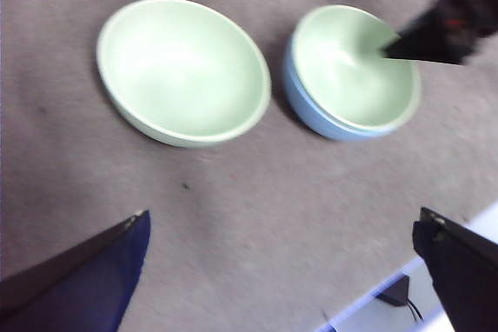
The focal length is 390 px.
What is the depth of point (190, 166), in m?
0.349
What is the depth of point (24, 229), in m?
0.276
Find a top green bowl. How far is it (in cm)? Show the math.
Position in the image: (369, 90)
Endpoints: (319, 7), (389, 130)
Apparent size = sqrt((389 - 319)**2 + (130 - 7)**2) = 142 px
Physical size ~ 15.1 cm
Distance from the camera = focal length * physical size / apparent size = 390 * 15.1 / 142 = 41.5 cm
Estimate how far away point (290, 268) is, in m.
0.346
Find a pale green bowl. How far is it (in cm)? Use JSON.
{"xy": [184, 73], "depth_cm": 38.0}
